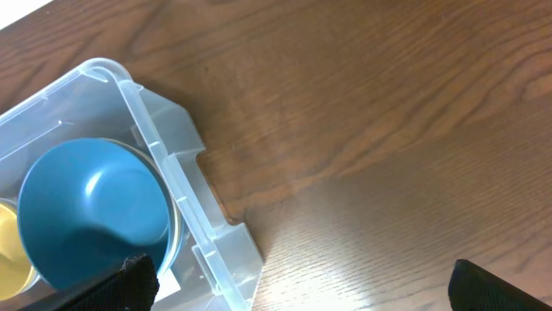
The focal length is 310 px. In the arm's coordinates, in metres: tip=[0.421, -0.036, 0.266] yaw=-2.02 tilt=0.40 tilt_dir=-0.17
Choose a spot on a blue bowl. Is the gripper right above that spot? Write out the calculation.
Blue bowl: pixel (94, 218)
Where the gripper would land: (326, 189)
Error right in the picture: about -0.274 m
Error up in the picture: about -0.035 m
Picture right, in the arm's axes = (cos(yaw), sin(yaw)) = (cos(-2.02), sin(-2.02)) = (-0.434, -0.901)
Picture up, in the arm's axes = (-sin(yaw), cos(yaw)) = (0.901, -0.434)
Move = error right * picture right + error up * picture up = -0.274 * (-0.434, -0.901) + (-0.035) * (0.901, -0.434) = (0.087, 0.262) m
Goal = tip + move = (0.421, -0.036) + (0.087, 0.262) = (0.508, 0.226) m
Length of the move = sqrt(0.087^2 + 0.262^2) = 0.276 m
Lined up (within 0.02 m)? 0.276 >= 0.02, so no
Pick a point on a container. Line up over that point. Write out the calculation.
Container: pixel (94, 104)
Where the gripper would land: (326, 189)
Error right in the picture: about -0.229 m
Error up in the picture: about 0.091 m
Picture right, in the arm's axes = (cos(yaw), sin(yaw)) = (cos(-2.02), sin(-2.02)) = (-0.434, -0.901)
Picture up, in the arm's axes = (-sin(yaw), cos(yaw)) = (0.901, -0.434)
Move = error right * picture right + error up * picture up = -0.229 * (-0.434, -0.901) + 0.091 * (0.901, -0.434) = (0.181, 0.167) m
Goal = tip + move = (0.421, -0.036) + (0.181, 0.167) = (0.602, 0.131) m
Length of the move = sqrt(0.181^2 + 0.167^2) = 0.246 m
Already lined up (within 0.02 m)? 0.246 >= 0.02, so no
